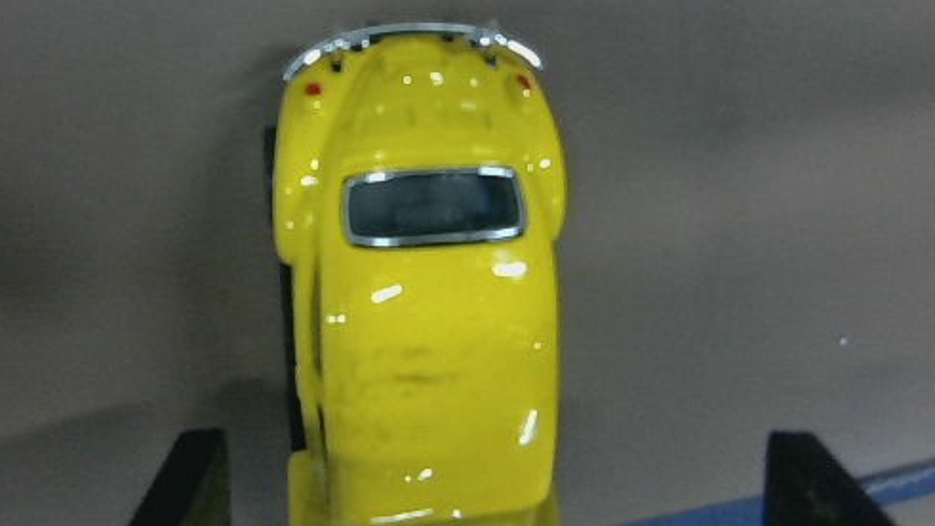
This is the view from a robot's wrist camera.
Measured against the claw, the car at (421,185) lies left.
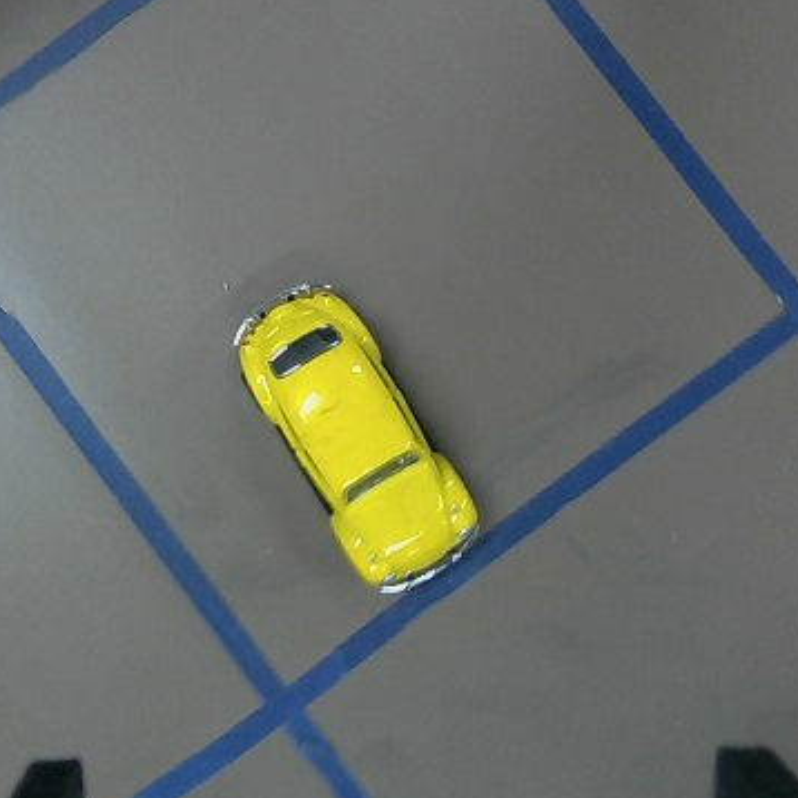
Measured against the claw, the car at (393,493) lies right.
